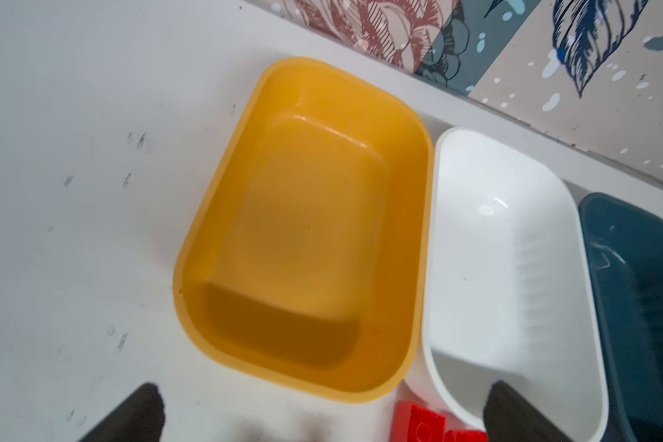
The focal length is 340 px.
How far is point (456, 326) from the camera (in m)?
0.31
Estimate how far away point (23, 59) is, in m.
0.29
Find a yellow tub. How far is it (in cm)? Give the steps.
Location: (301, 264)
Edges: (268, 379), (377, 89)
Apparent size = √((377 - 268)² + (379 - 89)²) = 310 px
True size ≈ 24.4 cm
Depth = focal length · true size / apparent size = 340 · 24.4 / 310 = 26.8 cm
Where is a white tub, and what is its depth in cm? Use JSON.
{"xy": [510, 326], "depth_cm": 32.9}
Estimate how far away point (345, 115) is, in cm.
33.6
